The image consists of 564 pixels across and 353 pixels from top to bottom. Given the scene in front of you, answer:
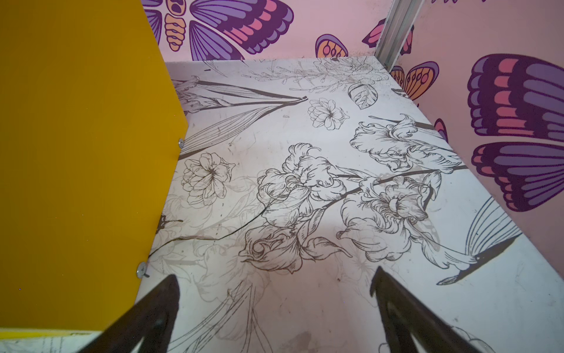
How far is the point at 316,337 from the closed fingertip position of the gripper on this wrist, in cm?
7.6

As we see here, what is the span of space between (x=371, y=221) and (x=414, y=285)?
54mm

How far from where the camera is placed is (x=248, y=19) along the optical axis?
1.155ft

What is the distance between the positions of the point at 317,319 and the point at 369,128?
216 mm

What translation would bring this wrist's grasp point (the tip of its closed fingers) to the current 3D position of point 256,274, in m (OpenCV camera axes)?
(-0.015, 0.026, 0.063)

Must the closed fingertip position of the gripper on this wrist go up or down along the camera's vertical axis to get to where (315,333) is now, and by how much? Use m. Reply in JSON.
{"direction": "down", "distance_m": 0.054}

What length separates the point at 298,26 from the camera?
1.212 feet

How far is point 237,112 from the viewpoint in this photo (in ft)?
0.899

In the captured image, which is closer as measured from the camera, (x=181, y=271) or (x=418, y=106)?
(x=181, y=271)

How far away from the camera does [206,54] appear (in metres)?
0.383

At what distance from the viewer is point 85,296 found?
0.342 ft

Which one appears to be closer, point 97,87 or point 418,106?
point 97,87

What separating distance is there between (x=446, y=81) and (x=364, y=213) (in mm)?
270

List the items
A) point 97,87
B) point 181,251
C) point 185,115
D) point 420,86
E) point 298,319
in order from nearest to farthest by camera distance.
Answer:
point 97,87 < point 298,319 < point 181,251 < point 185,115 < point 420,86

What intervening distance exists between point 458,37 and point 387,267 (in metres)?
0.329

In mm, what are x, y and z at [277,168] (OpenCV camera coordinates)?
(1, -3, 220)

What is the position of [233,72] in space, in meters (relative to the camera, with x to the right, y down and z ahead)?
(-0.073, -0.156, 0.334)

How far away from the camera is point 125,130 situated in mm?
139

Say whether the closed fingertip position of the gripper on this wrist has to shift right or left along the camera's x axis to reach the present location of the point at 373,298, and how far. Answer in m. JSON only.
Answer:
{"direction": "right", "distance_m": 0.075}

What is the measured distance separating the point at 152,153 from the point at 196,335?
5.34 inches

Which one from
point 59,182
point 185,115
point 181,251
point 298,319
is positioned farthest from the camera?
point 185,115

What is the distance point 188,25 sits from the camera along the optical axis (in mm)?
348

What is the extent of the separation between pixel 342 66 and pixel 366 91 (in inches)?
3.02

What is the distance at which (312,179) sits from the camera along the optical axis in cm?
21.3

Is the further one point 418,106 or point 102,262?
point 418,106

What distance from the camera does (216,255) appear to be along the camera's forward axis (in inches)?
6.50

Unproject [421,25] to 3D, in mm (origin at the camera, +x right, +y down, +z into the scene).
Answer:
(251, -237, 344)
